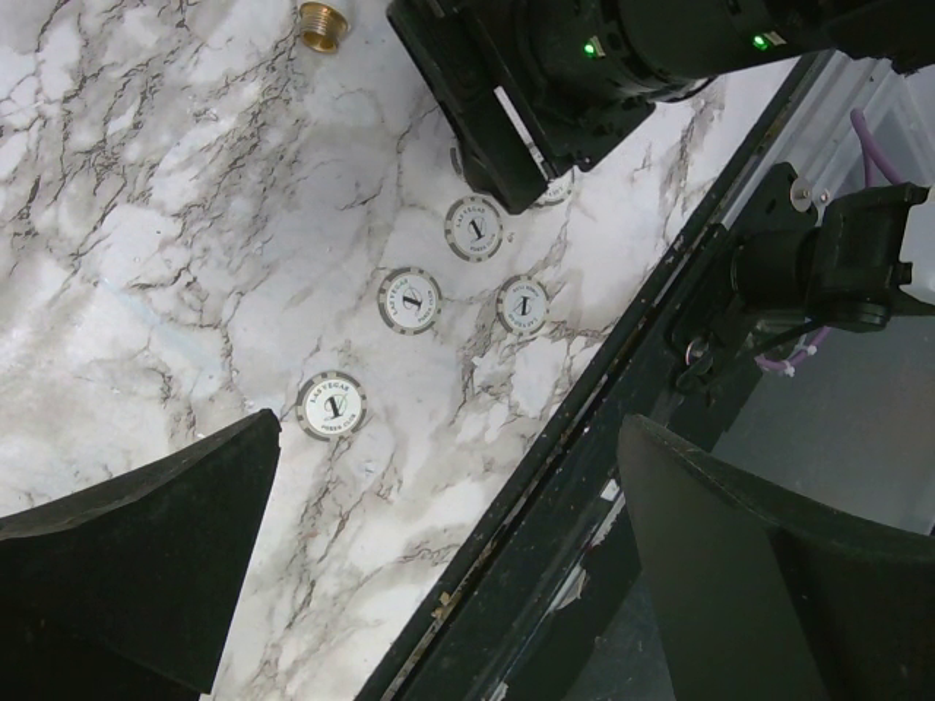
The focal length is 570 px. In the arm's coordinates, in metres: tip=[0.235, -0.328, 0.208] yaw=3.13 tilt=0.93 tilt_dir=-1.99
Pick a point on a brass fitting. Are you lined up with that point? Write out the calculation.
Brass fitting: pixel (323, 25)
Where the gripper would land if it went straight down: (298, 377)
Offset right in the image ≈ 0.008 m
Offset up in the image ≈ 0.179 m
Image right, in the arm's axes = (cos(yaw), sin(yaw)) = (cos(3.13), sin(3.13)) = (-1.000, 0.012)
Image up, in the arm's axes = (-sin(yaw), cos(yaw)) = (-0.012, -1.000)
Move = offset right × image right + offset up × image up = 0.008 × (-1.000, 0.012) + 0.179 × (-0.012, -1.000) = (-0.010, -0.179) m
Target = tip + move = (0.235, -0.328) + (-0.010, -0.179) = (0.225, -0.507) m
Distance to move = √((-0.010)² + (-0.179)²) = 0.179 m
Lined up (within 0.02 m)? 0.179 ≥ 0.02, so no
